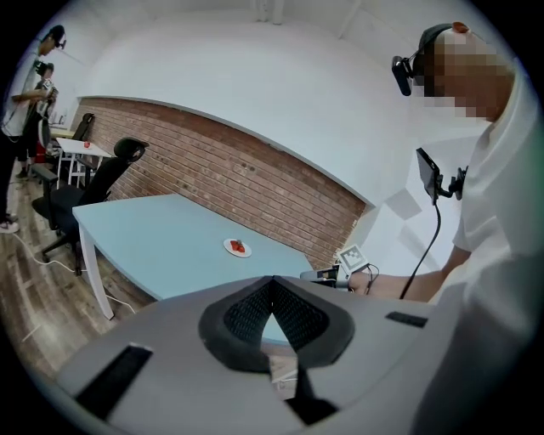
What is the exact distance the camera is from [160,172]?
89.5cm

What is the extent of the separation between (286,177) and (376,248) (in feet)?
3.320

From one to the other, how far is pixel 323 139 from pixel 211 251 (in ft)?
3.288

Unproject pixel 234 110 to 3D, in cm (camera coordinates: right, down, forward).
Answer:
(-26.5, -73.7, 73.8)

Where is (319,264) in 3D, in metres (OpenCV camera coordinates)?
(0.459, 0.481, 1.155)

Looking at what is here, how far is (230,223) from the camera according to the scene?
94.0cm

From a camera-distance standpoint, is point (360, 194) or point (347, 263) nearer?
point (347, 263)

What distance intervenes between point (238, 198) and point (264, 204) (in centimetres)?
21.5

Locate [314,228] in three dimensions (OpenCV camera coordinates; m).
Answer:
(0.377, 0.121, 1.084)

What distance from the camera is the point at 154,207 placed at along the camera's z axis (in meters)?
0.565

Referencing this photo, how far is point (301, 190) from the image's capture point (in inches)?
39.98

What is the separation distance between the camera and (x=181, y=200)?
2.786 ft

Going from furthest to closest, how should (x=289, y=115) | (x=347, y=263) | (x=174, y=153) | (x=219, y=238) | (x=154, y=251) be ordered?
(x=174, y=153), (x=289, y=115), (x=219, y=238), (x=154, y=251), (x=347, y=263)

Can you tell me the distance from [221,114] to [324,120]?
75.0 cm

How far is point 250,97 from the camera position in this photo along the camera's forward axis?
2.377ft

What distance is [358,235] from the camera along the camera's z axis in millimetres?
1023

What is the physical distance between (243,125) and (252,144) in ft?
0.562

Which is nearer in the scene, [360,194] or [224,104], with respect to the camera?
[224,104]

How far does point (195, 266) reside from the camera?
0.400 m

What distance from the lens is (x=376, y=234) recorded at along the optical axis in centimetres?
91.7

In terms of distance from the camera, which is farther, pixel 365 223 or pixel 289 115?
pixel 365 223

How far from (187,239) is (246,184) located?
1.995 feet

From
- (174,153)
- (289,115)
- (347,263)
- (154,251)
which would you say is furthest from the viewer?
(174,153)
